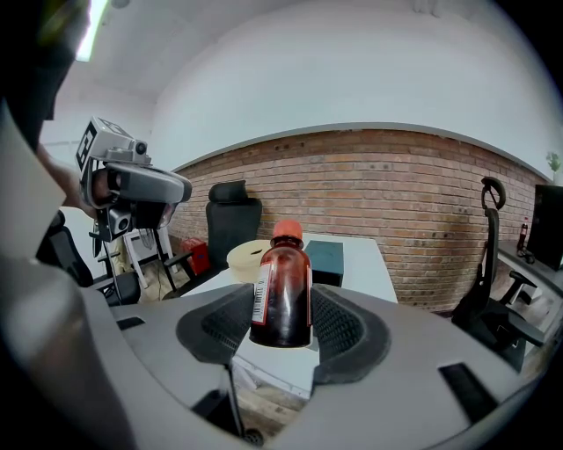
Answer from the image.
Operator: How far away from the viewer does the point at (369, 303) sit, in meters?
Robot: About 0.067 m.
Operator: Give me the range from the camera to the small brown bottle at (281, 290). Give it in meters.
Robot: About 0.102 m.
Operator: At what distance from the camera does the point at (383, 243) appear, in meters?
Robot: About 0.771 m.
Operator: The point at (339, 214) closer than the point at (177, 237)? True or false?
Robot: True.
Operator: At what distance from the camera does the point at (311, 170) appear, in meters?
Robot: About 0.866 m.
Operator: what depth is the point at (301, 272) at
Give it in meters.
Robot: About 0.110 m.
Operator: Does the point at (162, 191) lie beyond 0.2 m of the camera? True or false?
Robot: False.
